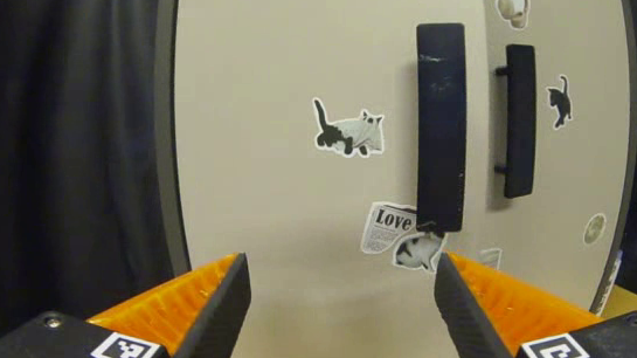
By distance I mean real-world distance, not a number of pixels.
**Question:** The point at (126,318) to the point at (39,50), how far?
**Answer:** 76.2 cm

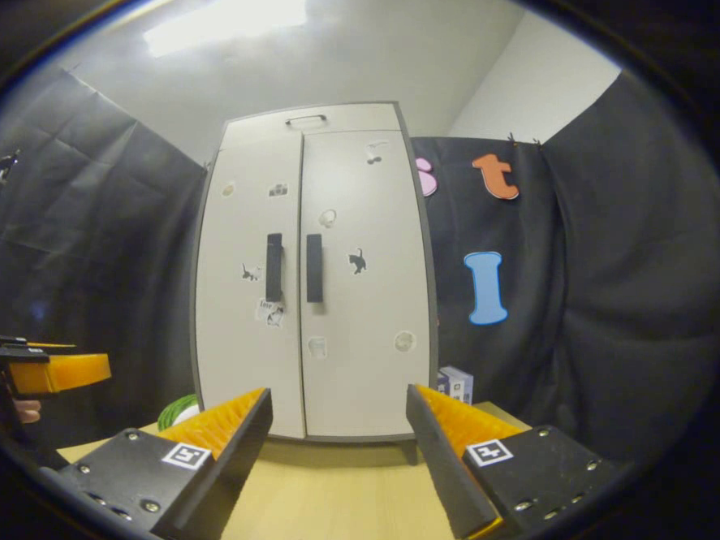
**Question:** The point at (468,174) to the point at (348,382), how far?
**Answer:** 106.8 cm

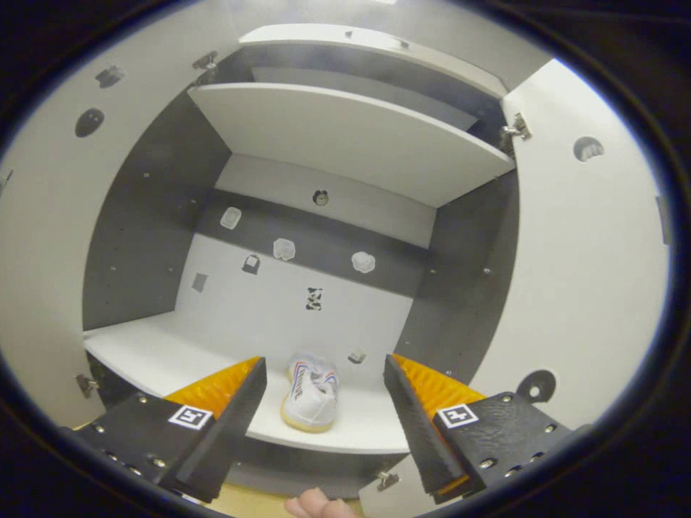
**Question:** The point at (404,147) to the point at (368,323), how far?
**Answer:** 39.5 cm

